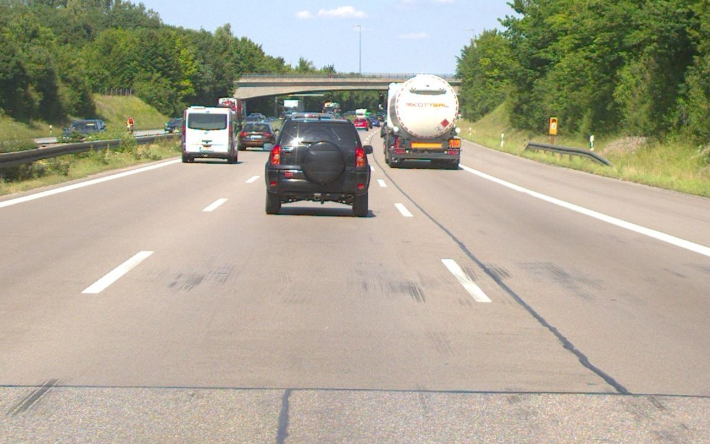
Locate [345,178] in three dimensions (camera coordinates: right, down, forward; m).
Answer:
(-0.16, -0.71, 34.12)

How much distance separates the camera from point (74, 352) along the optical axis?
13.4m

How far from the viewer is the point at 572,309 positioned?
698 inches

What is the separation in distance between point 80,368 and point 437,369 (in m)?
2.18

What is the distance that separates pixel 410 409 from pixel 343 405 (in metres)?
0.38

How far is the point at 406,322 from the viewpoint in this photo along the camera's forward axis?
16.1 metres

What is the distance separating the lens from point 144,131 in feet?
256

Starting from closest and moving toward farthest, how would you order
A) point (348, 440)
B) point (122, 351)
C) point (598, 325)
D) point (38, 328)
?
point (348, 440)
point (122, 351)
point (38, 328)
point (598, 325)

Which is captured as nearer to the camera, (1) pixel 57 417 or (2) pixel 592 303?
(1) pixel 57 417

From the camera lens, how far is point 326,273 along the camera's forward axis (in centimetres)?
2072

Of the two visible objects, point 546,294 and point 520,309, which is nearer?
point 520,309

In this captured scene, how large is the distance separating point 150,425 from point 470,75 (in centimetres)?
6488

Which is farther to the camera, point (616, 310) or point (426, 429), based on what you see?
point (616, 310)

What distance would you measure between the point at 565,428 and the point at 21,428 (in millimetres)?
2663

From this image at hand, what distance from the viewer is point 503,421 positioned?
10.6 m

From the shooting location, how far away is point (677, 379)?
12637mm

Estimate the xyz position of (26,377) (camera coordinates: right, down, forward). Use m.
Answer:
(-1.88, 0.88, 12.07)

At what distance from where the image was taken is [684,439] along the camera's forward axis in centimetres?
1015

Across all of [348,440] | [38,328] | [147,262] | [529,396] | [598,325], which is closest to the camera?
[348,440]

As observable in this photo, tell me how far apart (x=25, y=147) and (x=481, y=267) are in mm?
24685

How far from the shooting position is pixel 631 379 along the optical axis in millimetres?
12539

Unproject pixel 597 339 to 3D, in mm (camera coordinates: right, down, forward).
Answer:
(1737, 836, 15121)

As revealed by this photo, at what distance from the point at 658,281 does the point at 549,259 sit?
318 cm
